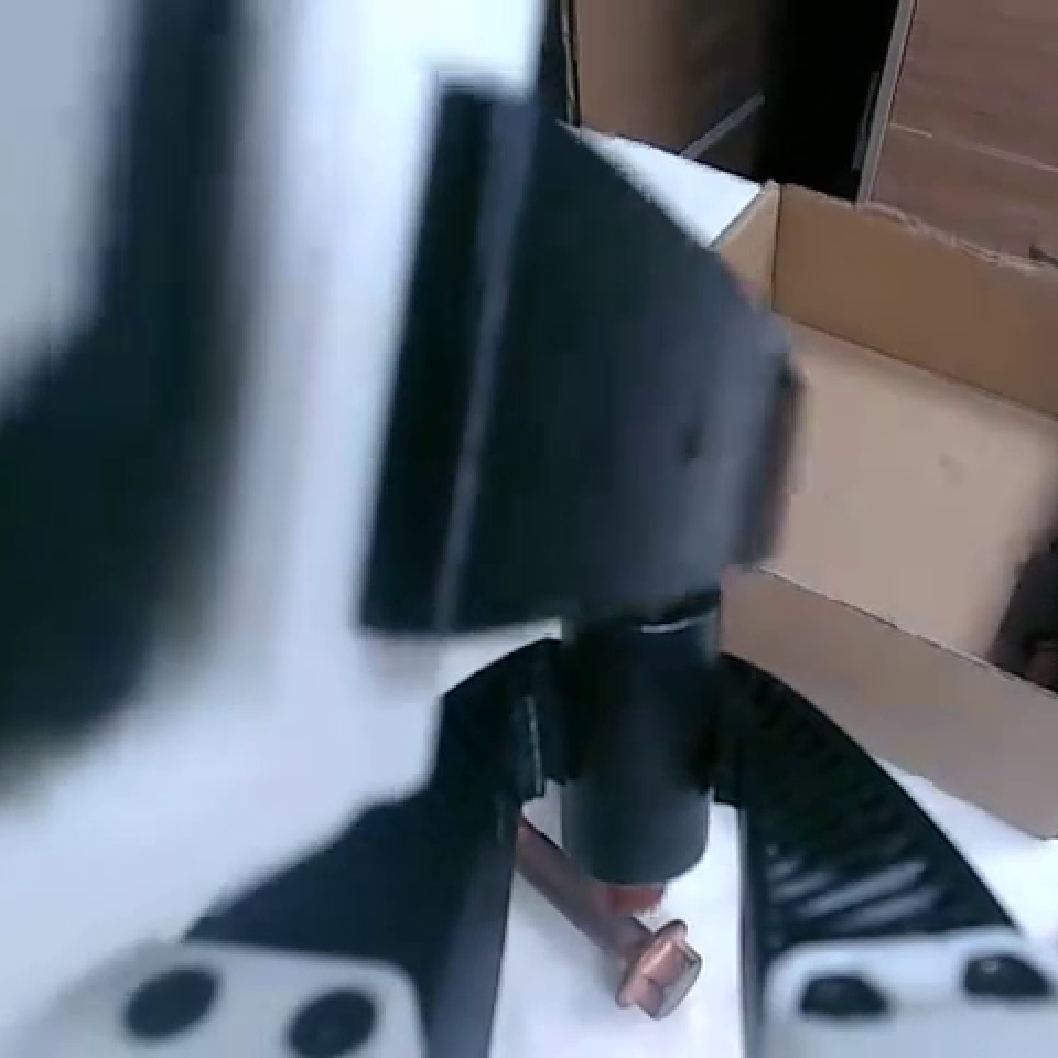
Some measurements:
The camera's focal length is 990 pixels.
The true width of the dark cylinder @ column 638, row 677 is 1.9 cm.
The dark cylinder @ column 638, row 677 has a depth from the camera of 11.9 cm.
In camera coordinates, the cardboard box @ column 999, row 402 has a depth of 33.3 cm.
